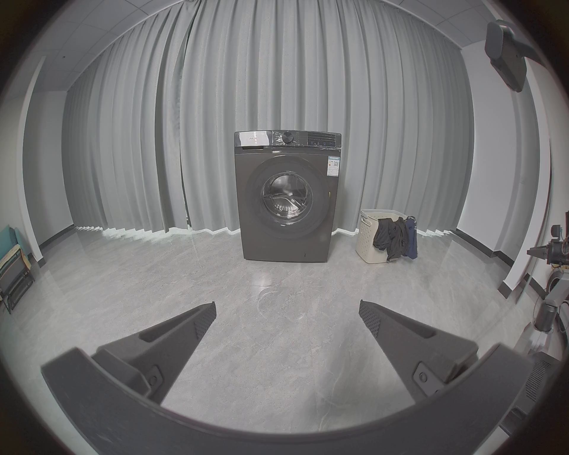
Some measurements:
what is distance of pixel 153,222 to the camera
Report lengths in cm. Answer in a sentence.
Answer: The distance between the lens and pixel 153,222 is 126.7 cm.
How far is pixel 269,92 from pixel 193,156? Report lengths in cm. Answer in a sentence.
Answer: The real-world distance between pixel 269,92 and pixel 193,156 is approximately 87.1 cm.
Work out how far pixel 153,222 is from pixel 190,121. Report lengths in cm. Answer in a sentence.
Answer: The real-world distance between pixel 153,222 and pixel 190,121 is approximately 103.8 cm.
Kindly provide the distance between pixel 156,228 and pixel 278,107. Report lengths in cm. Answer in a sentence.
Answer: The direct distance between pixel 156,228 and pixel 278,107 works out to 162.7 cm.
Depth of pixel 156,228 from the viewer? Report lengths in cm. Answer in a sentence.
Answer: The picture puts pixel 156,228 at a depth of 130.0 cm.
